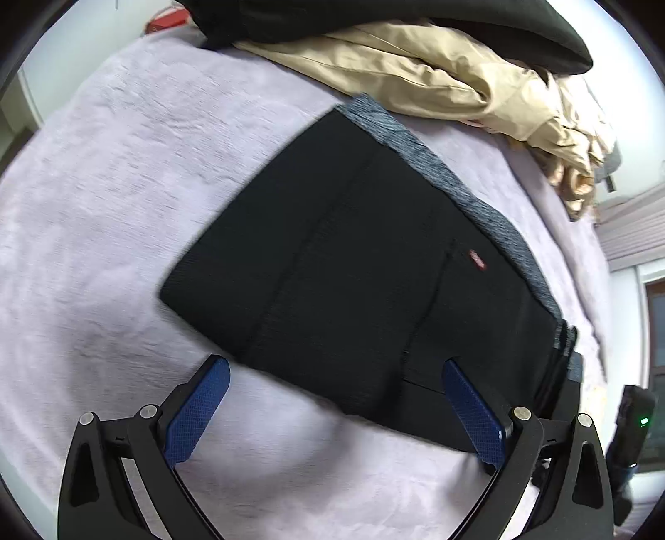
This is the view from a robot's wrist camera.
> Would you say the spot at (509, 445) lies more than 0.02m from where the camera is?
Yes
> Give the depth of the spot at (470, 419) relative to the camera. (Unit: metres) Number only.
0.072
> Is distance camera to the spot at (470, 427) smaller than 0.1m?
Yes
